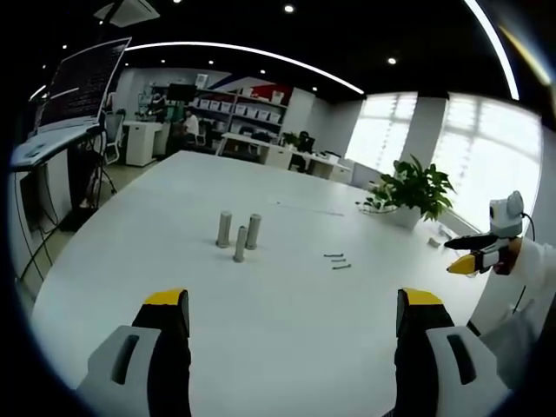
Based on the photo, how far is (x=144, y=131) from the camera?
2143 mm

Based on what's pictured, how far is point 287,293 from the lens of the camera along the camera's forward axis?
0.855 feet

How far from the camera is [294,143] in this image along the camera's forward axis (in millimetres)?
3414

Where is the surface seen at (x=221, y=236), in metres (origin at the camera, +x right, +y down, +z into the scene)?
(-0.118, 0.043, 0.305)

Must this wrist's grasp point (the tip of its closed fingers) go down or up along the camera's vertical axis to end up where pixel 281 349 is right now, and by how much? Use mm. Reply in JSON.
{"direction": "down", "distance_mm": 102}

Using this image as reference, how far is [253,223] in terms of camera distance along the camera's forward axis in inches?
12.44

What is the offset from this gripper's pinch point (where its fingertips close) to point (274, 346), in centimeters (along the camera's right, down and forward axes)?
(-2.2, 9.8, 5.7)

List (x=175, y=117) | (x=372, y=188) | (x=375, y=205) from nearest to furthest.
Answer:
(x=375, y=205)
(x=372, y=188)
(x=175, y=117)

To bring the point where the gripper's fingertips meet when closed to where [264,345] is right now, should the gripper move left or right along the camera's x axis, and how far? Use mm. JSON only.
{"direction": "left", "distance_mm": 33}

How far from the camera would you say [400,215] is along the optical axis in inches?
31.10

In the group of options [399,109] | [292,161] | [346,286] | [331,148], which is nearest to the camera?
[346,286]

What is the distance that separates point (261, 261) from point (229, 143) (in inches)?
200.39

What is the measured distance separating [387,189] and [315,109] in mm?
5335

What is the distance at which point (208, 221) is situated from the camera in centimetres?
37.2

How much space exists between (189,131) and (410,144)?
14.828 feet

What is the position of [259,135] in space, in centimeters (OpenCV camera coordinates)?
(-63.8, -161.5, 359.6)

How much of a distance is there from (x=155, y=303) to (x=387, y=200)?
0.91 m

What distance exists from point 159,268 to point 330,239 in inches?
15.50

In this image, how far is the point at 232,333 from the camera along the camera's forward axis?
0.565 ft

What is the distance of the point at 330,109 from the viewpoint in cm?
524.3

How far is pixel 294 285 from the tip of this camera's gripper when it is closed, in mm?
176

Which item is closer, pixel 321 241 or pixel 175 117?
pixel 321 241

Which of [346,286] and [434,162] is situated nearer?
[346,286]

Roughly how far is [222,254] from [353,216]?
546 millimetres

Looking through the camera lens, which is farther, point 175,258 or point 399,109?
point 399,109

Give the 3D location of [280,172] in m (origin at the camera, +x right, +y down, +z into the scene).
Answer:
(-0.055, -0.229, 1.049)

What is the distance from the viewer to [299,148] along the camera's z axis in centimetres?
368.9
